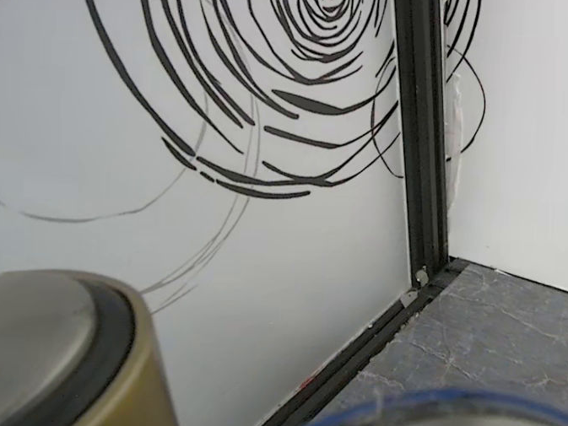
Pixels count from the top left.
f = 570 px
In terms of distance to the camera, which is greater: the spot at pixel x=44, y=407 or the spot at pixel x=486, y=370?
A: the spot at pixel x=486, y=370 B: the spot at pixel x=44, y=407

A

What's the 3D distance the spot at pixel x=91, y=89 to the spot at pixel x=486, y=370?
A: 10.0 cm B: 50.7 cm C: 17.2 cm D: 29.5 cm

D

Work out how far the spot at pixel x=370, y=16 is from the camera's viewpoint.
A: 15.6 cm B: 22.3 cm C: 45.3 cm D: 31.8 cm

C

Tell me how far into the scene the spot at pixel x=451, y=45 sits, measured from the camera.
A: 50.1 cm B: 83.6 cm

A

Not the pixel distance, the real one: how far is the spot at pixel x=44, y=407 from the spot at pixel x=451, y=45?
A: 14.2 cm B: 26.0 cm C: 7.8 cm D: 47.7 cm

D

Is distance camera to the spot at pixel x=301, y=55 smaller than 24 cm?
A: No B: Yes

A

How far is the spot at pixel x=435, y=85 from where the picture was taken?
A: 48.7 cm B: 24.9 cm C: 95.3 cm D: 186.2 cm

A

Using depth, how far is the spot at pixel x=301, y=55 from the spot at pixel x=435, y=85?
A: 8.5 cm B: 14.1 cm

B

